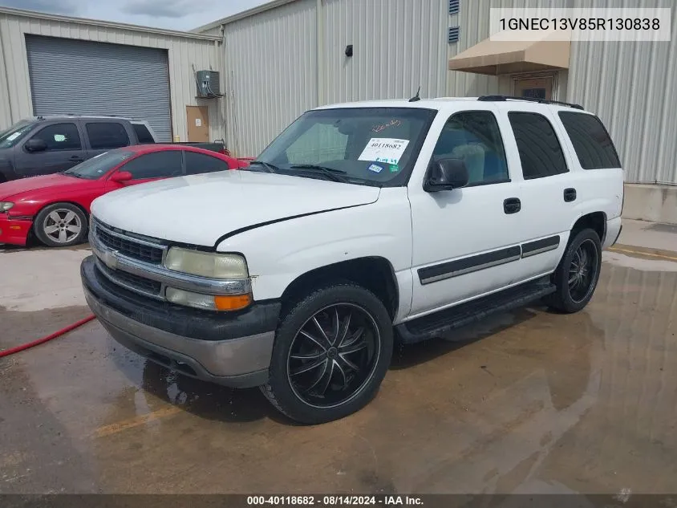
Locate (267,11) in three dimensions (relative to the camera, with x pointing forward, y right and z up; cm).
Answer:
(1825, -231, 788)

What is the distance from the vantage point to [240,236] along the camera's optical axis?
9.22 ft

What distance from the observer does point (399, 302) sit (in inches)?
140

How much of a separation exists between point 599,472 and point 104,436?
2.72 m

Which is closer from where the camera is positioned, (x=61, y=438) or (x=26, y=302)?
(x=61, y=438)

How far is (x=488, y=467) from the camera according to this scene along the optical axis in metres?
2.95

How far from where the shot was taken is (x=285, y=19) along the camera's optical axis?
17.6m

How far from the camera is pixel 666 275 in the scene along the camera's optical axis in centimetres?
683

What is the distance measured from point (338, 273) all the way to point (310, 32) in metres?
15.1

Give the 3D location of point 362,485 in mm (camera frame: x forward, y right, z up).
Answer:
(2809, 122, -1157)

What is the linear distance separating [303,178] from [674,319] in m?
3.85

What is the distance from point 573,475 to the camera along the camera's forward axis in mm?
2876

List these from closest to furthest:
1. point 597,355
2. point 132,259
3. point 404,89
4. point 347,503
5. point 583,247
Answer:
point 347,503
point 132,259
point 597,355
point 583,247
point 404,89

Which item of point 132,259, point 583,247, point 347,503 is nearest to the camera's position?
point 347,503

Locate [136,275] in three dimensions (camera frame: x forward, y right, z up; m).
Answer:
(3.15, -1.13, -0.12)

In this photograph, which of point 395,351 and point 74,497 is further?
point 395,351

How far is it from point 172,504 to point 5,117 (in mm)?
16849

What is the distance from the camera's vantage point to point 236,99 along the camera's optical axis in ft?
66.4

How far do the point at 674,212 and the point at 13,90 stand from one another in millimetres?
17092

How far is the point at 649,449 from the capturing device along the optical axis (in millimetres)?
3122

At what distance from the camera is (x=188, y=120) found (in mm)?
20426

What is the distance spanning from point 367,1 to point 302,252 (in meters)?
13.7
